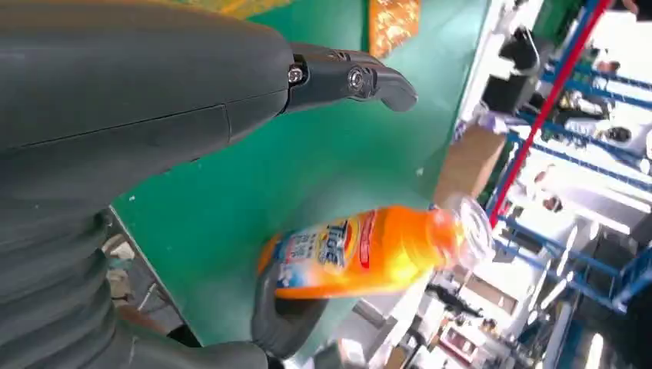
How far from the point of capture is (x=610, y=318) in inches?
90.83

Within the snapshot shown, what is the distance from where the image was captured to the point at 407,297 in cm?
144.0

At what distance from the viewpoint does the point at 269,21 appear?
27.8 cm

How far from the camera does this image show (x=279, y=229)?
1.424 feet

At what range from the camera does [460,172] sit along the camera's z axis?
2.792 feet
